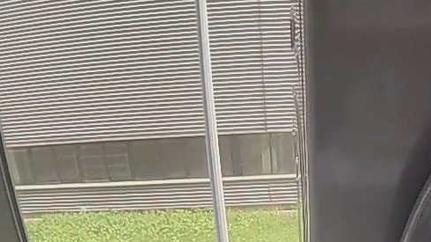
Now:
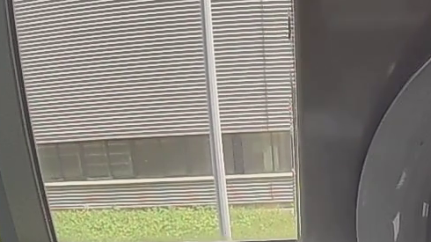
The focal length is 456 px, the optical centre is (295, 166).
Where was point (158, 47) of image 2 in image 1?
[142, 55]
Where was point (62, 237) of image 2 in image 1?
out of view
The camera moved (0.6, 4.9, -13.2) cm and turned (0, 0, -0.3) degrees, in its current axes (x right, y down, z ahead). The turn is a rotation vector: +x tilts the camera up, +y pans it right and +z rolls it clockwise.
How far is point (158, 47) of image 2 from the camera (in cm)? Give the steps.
In image 1: (142, 55)
Lens distortion: too large to triangulate
Depth by eye ≈ 108.2 cm
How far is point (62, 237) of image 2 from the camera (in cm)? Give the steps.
In image 1: out of view, so can't triangulate
Depth by eye ≈ 125.3 cm
